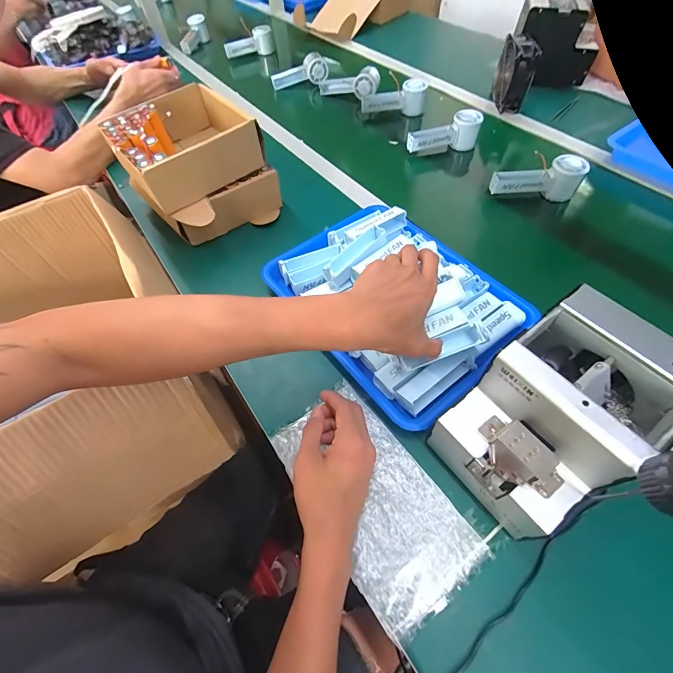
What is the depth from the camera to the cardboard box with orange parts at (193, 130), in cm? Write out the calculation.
Opposite edges: (130, 176), (246, 115)
True size across the view ≈ 21.7 cm
Apparent size = √((246 − 130)² + (176 − 115)²) = 131 px
Focal length ≈ 340 px
Depth = focal length × true size / apparent size = 340 × 21.7 / 131 = 56.3 cm
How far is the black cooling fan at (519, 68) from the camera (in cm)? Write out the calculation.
Opposite edges: (526, 36), (502, 114)
True size across the view ≈ 18.5 cm
Apparent size = √((526 − 502)² + (114 − 36)²) = 82 px
Depth = focal length × true size / apparent size = 340 × 18.5 / 82 = 76.7 cm
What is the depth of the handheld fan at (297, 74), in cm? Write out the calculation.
Opposite edges: (274, 90), (326, 59)
True size across the view ≈ 16.2 cm
Apparent size = √((326 − 274)² + (90 − 59)²) = 61 px
Depth = focal length × true size / apparent size = 340 × 16.2 / 61 = 90.3 cm
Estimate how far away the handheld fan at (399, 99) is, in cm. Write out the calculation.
Opposite edges: (361, 99), (424, 105)
True size across the view ≈ 15.1 cm
Apparent size = √((424 − 361)² + (105 − 99)²) = 63 px
Depth = focal length × true size / apparent size = 340 × 15.1 / 63 = 81.5 cm
